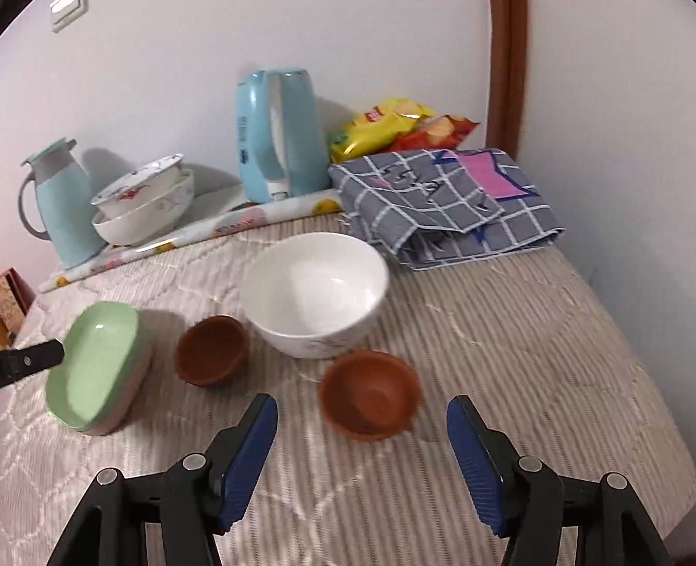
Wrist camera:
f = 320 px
### Please tell me whether the surface at (257, 264) or the surface at (422, 286) is farther from the camera.
the surface at (422, 286)

### Depth estimate for the surface at (174, 428), please.
0.222 m

### Report the point-to-point distance between the surface at (174, 428) and the surface at (257, 264).
0.163 m

### I'm trying to tell which is farther from the camera, the surface at (329, 470) or the surface at (428, 95).
the surface at (428, 95)

### If I'm looking through this camera, how far away is the surface at (265, 77)?
0.320 m

### How far back from the lens is the surface at (419, 218)?
0.319 m

### What distance is there between the surface at (419, 218) and the surface at (329, 470)?
0.249 m

